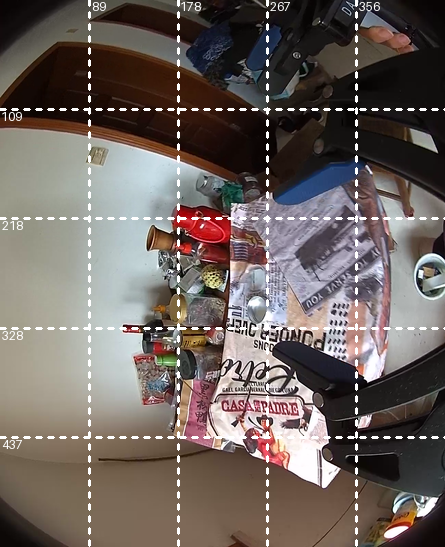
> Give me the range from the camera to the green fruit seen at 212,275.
about 64.8 cm
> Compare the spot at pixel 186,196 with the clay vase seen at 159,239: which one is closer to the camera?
the clay vase seen at 159,239
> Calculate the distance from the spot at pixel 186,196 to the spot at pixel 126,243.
about 37.3 cm
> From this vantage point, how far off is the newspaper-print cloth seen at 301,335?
about 42.9 cm
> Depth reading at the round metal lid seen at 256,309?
about 55.1 cm
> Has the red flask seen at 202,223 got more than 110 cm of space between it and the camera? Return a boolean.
false
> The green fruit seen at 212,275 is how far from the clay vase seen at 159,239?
about 20.1 cm
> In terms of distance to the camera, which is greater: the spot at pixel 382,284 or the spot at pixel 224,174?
the spot at pixel 224,174
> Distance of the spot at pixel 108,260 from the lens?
about 74.1 cm
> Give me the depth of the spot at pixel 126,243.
about 78.6 cm
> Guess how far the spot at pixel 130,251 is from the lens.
about 79.6 cm
